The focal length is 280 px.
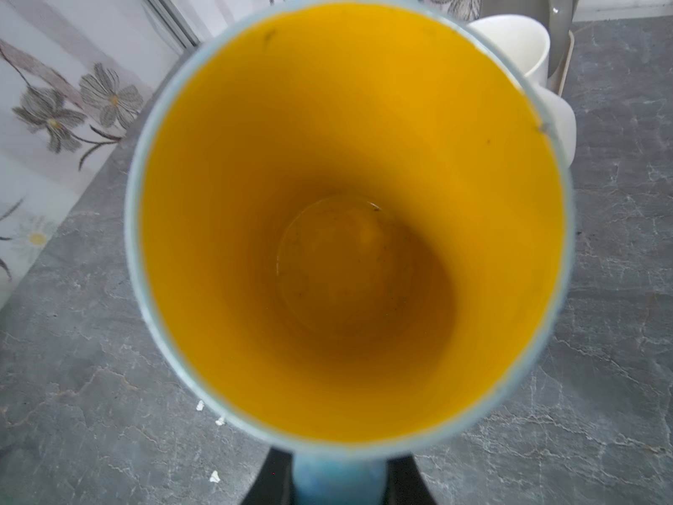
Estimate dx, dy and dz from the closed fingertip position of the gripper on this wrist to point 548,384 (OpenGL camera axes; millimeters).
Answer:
(150, -40, -108)

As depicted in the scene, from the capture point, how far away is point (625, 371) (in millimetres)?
192

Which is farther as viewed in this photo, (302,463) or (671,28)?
(671,28)

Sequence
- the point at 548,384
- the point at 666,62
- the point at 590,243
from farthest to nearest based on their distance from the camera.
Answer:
1. the point at 666,62
2. the point at 590,243
3. the point at 548,384

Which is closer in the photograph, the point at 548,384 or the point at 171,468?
the point at 548,384

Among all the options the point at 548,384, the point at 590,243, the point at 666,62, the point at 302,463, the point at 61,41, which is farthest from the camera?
the point at 61,41

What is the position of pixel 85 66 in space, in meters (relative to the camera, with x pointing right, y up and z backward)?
(-0.465, 0.323, -0.521)

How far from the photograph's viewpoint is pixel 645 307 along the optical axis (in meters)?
0.199

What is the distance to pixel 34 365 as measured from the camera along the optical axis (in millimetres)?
404

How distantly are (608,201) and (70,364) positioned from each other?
2.016ft

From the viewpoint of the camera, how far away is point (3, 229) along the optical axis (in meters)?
0.493

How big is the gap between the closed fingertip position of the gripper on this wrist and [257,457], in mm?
211

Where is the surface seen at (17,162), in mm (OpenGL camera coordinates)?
(-541, 144, -485)

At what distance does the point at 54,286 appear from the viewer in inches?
17.92

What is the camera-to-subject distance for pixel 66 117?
20.44 inches

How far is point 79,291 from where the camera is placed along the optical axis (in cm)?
42.9

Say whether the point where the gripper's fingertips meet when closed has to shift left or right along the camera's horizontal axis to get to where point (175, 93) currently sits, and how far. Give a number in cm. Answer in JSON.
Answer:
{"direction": "left", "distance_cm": 3.2}

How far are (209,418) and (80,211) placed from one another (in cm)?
45.9

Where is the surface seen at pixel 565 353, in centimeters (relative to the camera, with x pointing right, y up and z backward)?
(16.5, -6.8, -20.6)

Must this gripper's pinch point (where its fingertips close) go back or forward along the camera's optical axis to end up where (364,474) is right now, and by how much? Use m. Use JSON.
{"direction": "back", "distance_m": 0.035}

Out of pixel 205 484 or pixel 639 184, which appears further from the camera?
pixel 205 484

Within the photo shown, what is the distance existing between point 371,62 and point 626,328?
0.255 m

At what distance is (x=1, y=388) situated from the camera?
0.409 meters

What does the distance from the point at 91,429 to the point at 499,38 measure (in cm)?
54.3

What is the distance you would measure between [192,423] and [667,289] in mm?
408

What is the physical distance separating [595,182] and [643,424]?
0.170 metres

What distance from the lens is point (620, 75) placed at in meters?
0.263
